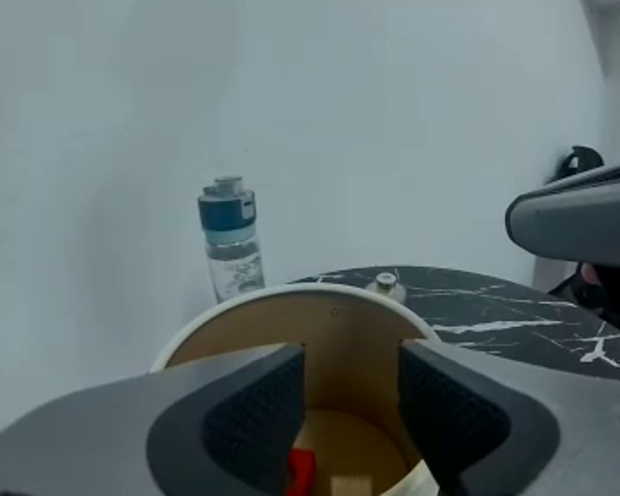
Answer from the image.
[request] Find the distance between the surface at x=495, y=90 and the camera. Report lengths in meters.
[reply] I'd say 0.681 meters.
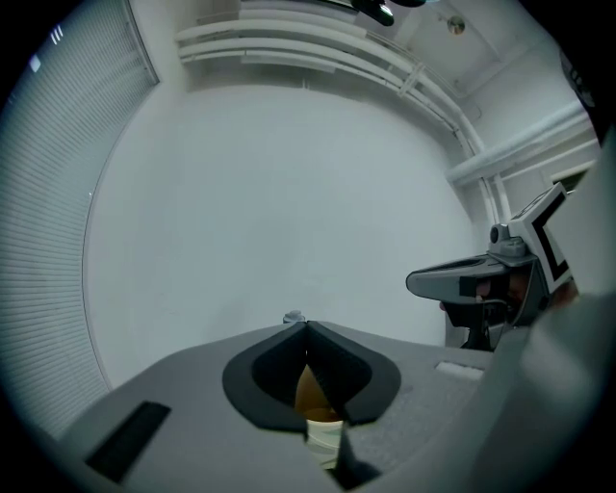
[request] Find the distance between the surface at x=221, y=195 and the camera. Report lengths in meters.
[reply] I'd say 0.643 meters.
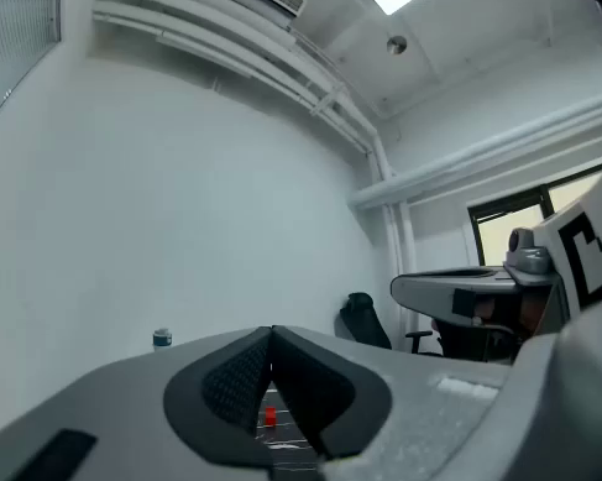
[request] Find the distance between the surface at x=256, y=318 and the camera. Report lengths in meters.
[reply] I'd say 1.102 meters.
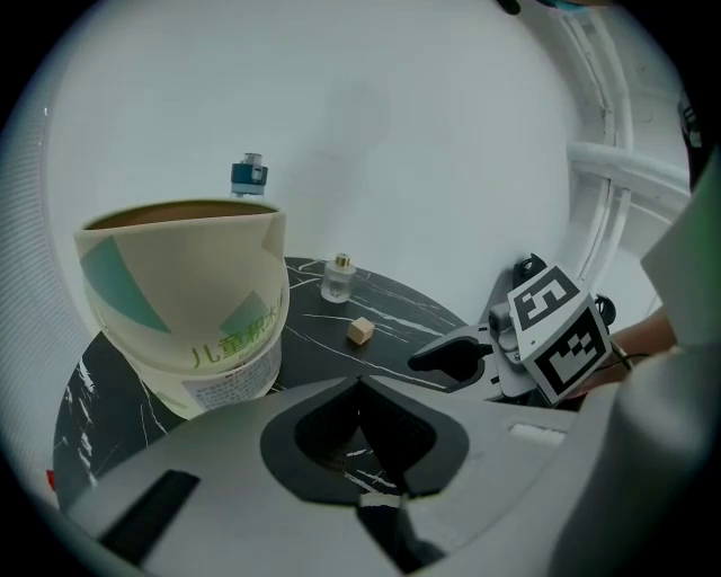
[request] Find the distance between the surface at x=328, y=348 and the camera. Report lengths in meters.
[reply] I'd say 0.250 meters.
